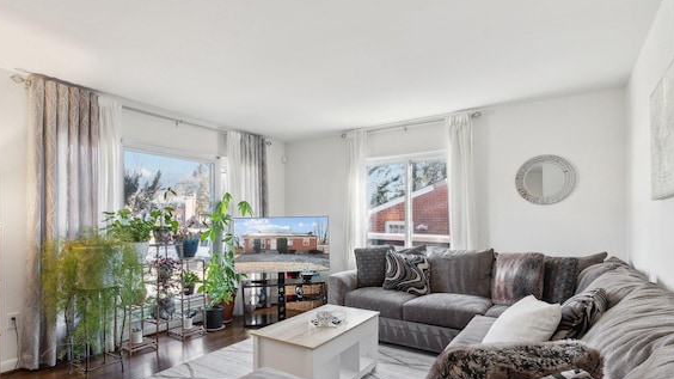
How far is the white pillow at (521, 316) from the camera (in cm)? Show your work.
Edge pixels: (481, 342), (561, 306)
Physical size ≈ 41.0 cm
Size in pixels = √((561 − 481)² + (342 − 306)²) = 88 px
Focal length ≈ 370 px
Depth = focal length × physical size / size in pixels = 370 × 41.0 / 88 = 172.4 cm
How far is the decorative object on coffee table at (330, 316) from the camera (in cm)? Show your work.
Edge pixels: (310, 317), (346, 318)
Physical size ≈ 27.5 cm
Size in pixels = √((346 − 310)² + (318 − 317)²) = 36 px
Depth = focal length × physical size / size in pixels = 370 × 27.5 / 36 = 282.6 cm
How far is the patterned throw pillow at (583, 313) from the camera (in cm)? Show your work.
Edge pixels: (601, 288), (554, 340)
Physical size ≈ 32.0 cm
Size in pixels = √((601 − 554)² + (340 − 288)²) = 70 px
Depth = focal length × physical size / size in pixels = 370 × 32.0 / 70 = 169.1 cm
